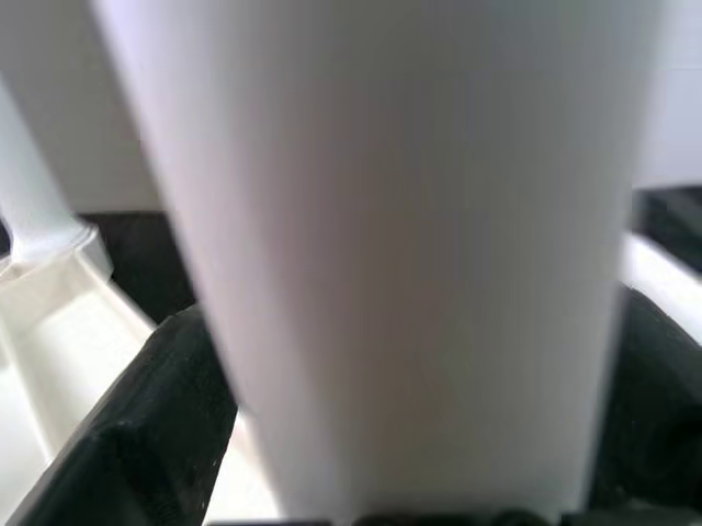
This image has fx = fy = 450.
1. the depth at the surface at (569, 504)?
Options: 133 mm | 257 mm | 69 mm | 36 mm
69 mm
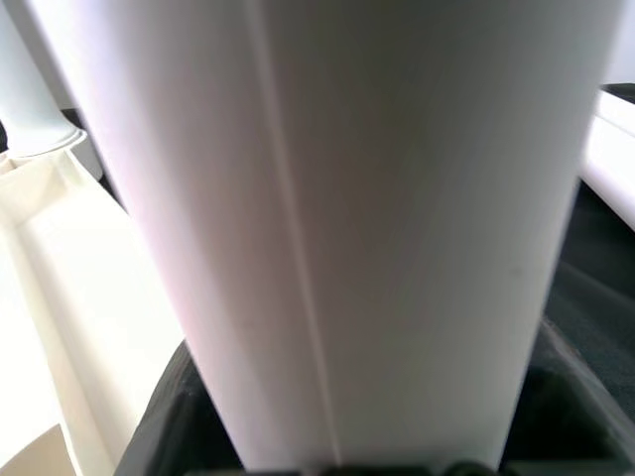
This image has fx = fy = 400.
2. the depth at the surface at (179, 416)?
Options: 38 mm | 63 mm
63 mm
